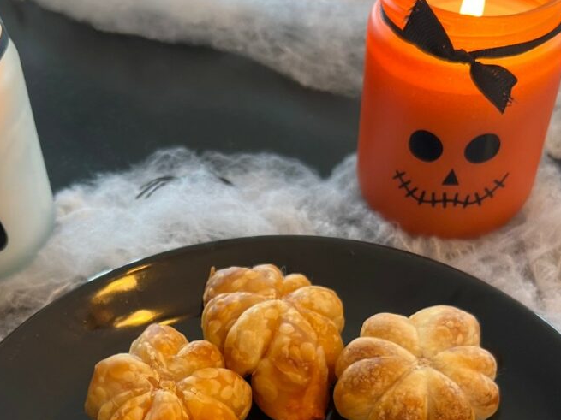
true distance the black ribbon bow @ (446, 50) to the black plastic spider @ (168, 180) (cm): 14.4
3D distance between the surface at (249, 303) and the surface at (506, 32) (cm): 13.2
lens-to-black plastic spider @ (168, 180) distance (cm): 60.8
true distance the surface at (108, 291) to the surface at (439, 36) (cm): 14.8
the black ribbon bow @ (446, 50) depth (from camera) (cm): 51.2
